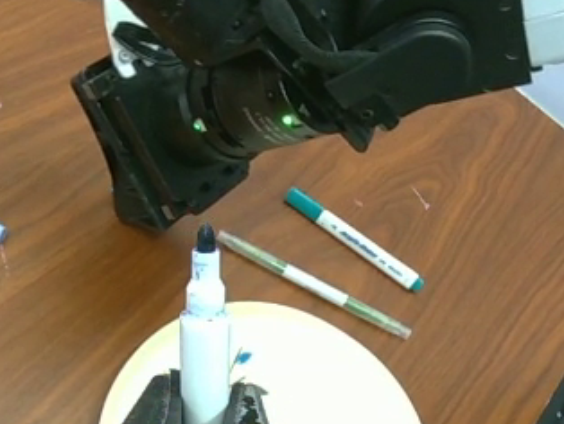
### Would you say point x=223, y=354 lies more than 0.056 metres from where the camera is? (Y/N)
Y

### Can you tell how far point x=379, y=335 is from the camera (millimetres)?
approximately 497 millimetres

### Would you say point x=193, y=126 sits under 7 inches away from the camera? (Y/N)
N

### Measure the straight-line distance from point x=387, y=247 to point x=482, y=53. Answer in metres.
approximately 0.284 metres

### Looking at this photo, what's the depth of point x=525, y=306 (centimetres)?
approximately 56.6 centimetres

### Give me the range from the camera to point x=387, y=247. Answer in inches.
approximately 21.7 inches

